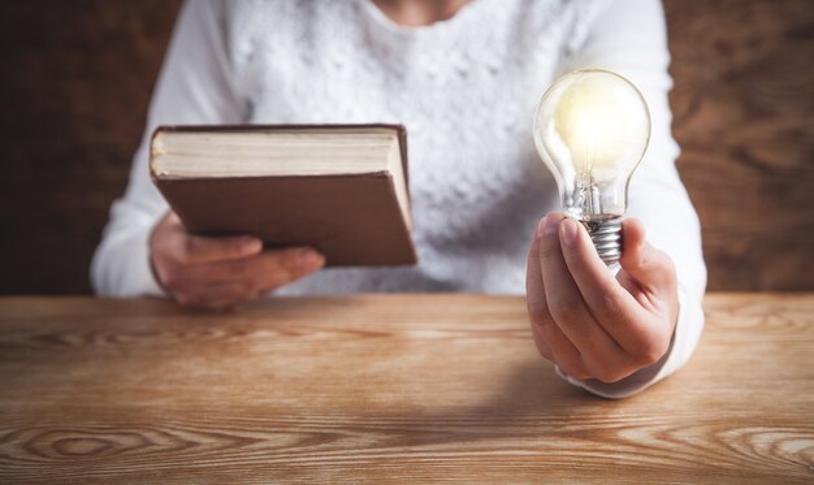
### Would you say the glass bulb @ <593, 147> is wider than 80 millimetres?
Nope

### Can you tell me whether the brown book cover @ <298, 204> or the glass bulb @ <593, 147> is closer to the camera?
glass bulb

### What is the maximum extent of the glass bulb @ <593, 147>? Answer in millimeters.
102

